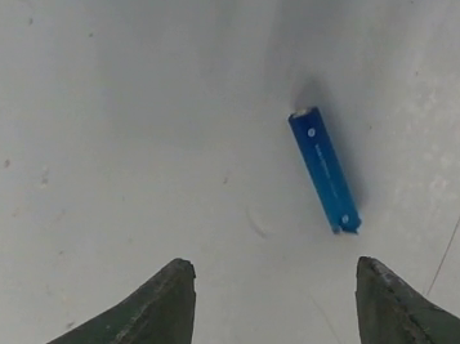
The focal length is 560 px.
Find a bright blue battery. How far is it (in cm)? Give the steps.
Position in the image: (326, 170)
Endpoints: (302, 112), (349, 232)
Size in pixels = sqrt((349 - 302)**2 + (232 - 112)**2) = 129 px
Actual size ~ 4.3 cm
Depth = focal length * actual size / size in pixels = 560 * 4.3 / 129 = 18.7 cm
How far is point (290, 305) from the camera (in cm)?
20.5
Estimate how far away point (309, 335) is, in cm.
20.9
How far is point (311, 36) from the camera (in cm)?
16.9
